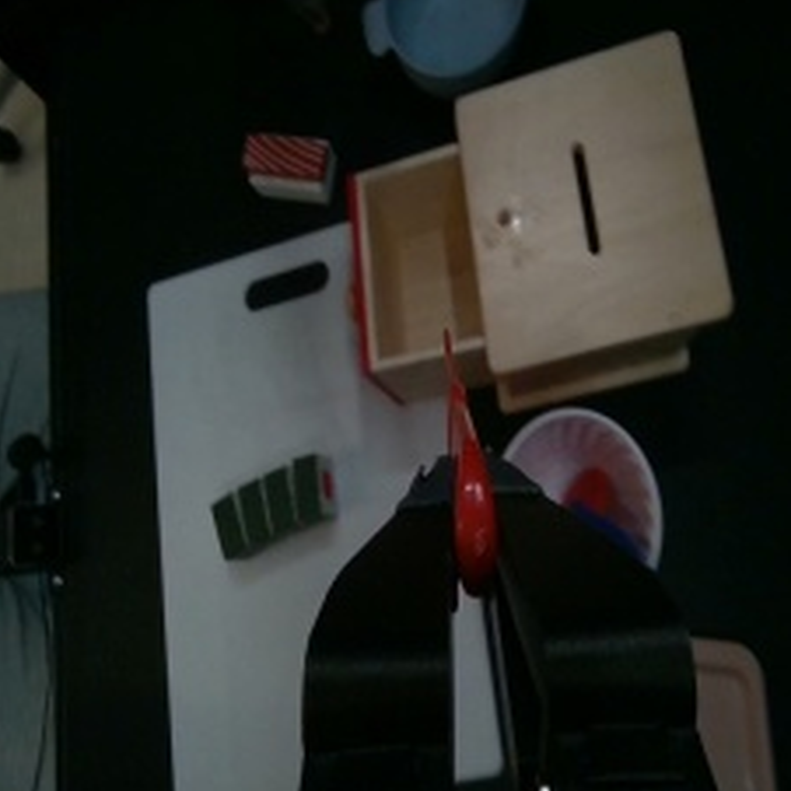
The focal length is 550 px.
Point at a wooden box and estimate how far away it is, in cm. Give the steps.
Location: (568, 243)
Edge pixels: (359, 281), (708, 192)
Apparent span = √((708 - 359)² + (281 - 192)²) = 360 px
Actual span ≈ 23.8 cm
Distance = focal length · actual span / apparent span = 550 · 23.8 / 360 = 36.4 cm
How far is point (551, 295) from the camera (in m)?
0.360
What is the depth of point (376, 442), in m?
0.473
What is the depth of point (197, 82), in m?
0.557
